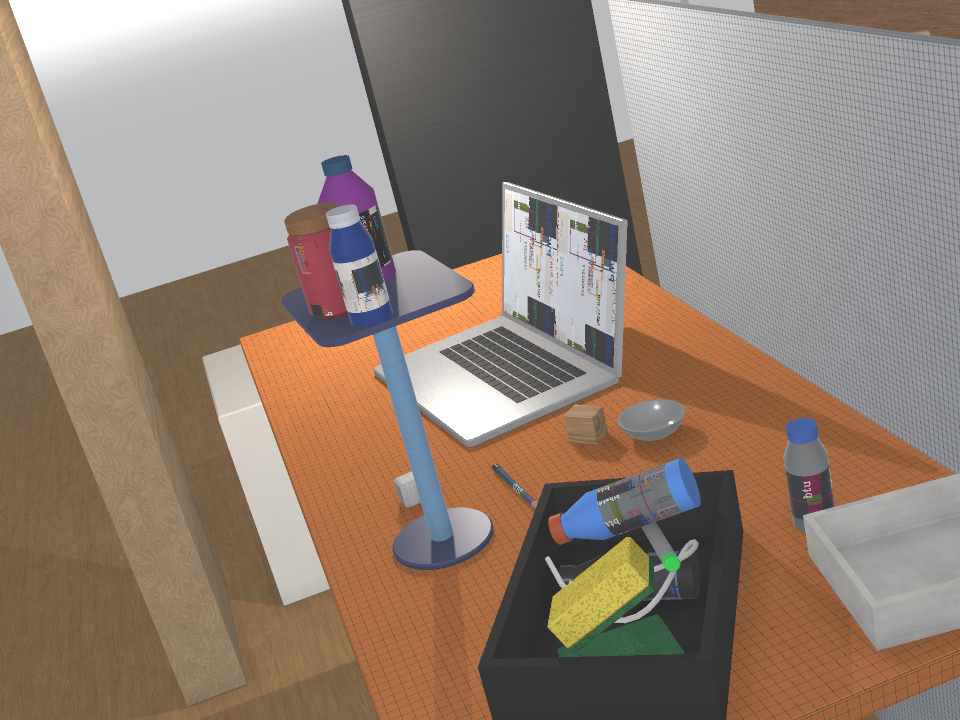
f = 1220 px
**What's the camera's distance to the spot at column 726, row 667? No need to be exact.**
1.1 metres.

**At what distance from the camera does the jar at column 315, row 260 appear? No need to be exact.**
1.2 metres.

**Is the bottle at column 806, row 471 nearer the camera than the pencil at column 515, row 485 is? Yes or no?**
Yes.

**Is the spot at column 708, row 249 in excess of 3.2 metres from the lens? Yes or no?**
No.

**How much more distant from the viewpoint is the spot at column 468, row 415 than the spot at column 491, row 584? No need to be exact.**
0.4 metres.

